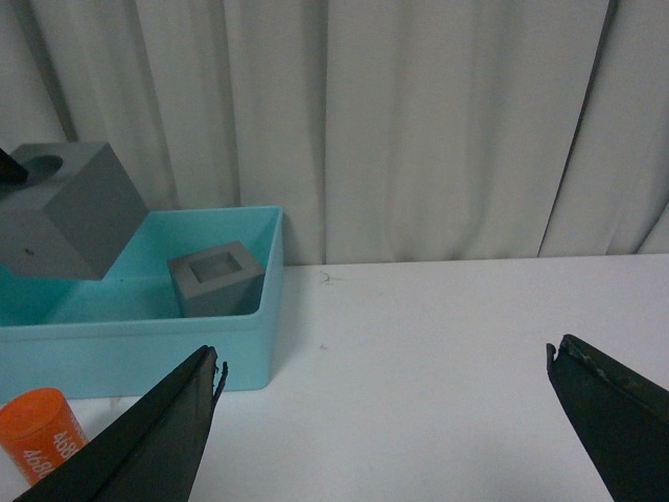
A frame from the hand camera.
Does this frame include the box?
Yes
